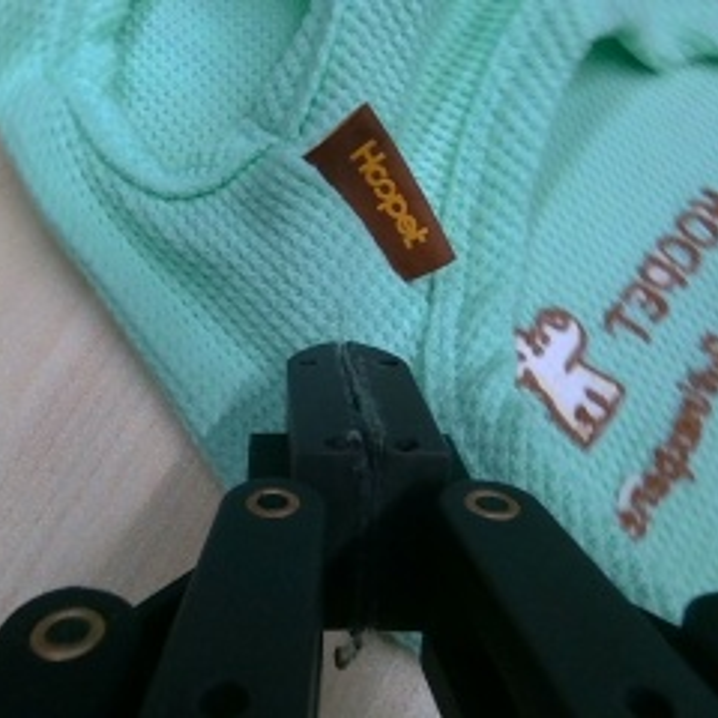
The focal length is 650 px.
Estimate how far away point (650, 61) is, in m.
0.132
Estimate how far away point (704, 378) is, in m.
0.103
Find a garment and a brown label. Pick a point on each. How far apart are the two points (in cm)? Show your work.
Garment: at (656, 342), depth ≈ 10.5 cm
Brown label: at (357, 157), depth ≈ 10.1 cm
Gap across the image ≈ 5.7 cm
Depth gap = 10.5 - 10.1 = 0.4 cm
Distance = √(gap across the image² + depth gap²) = √(5.7² + 0.4²) = 5.7 cm
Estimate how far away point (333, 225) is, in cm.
10.0
